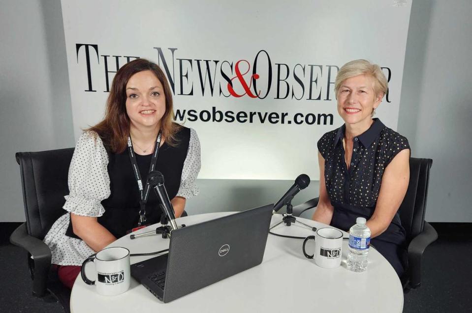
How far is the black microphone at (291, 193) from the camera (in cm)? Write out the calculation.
Edge pixels: (273, 211), (308, 176)
True size parallel to the image plane ≈ 22.4 cm
Apparent size = √((308 − 273)² + (211 − 176)²) = 49 px
Focal length ≈ 310 px
Distance = focal length × true size ÷ apparent size = 310 × 22.4 ÷ 49 = 141.7 cm
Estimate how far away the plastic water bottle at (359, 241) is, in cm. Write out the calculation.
Edge pixels: (361, 217), (356, 272)
True size parallel to the image plane ≈ 20.7 cm
Apparent size = √((361 − 356)² + (272 − 217)²) = 55 px
Distance = focal length × true size ÷ apparent size = 310 × 20.7 ÷ 55 = 116.7 cm
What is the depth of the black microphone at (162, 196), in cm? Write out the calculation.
Edge pixels: (153, 171), (171, 230)
True size parallel to the image plane ≈ 23.0 cm
Apparent size = √((171 − 153)² + (230 − 171)²) = 62 px
Distance = focal length × true size ÷ apparent size = 310 × 23.0 ÷ 62 = 115.0 cm
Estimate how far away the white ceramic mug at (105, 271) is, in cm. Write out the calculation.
Edge pixels: (80, 271), (130, 271)
True size parallel to the image plane ≈ 15.6 cm
Apparent size = 130 − 80 = 50 px
Distance = focal length × true size ÷ apparent size = 310 × 15.6 ÷ 50 = 96.7 cm
